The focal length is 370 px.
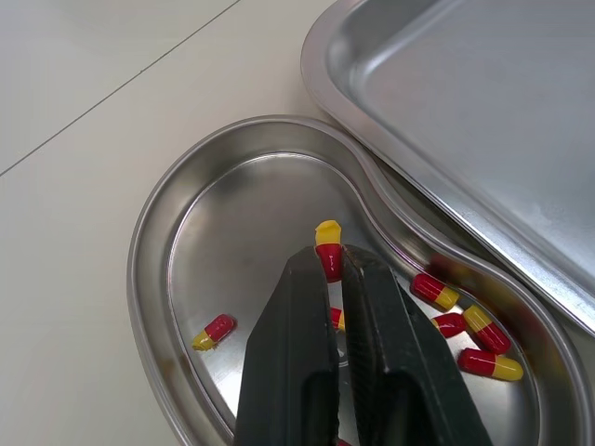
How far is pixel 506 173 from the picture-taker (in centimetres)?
15.8

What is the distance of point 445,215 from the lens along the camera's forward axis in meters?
0.13

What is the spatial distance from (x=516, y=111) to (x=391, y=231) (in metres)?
0.09

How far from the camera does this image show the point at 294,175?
16.9cm

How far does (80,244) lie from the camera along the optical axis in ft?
0.59

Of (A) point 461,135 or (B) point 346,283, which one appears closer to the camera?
(B) point 346,283

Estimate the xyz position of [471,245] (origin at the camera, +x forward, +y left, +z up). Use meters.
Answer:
(0.129, -0.060, -0.008)

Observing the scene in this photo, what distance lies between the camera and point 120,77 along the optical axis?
22.7 cm

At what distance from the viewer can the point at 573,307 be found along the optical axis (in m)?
0.11

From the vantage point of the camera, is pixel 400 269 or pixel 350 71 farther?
pixel 350 71

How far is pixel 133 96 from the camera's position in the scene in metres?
0.22

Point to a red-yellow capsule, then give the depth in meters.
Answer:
[326,248], 0.102 meters

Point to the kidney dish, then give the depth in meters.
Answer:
[149, 244], 0.152 meters

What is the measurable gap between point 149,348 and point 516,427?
0.420ft

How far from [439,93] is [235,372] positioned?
0.16 meters

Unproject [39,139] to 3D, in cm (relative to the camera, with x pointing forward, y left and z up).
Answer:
(21.8, 16.1, 5.2)

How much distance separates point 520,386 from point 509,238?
49 mm

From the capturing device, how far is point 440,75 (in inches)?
7.26
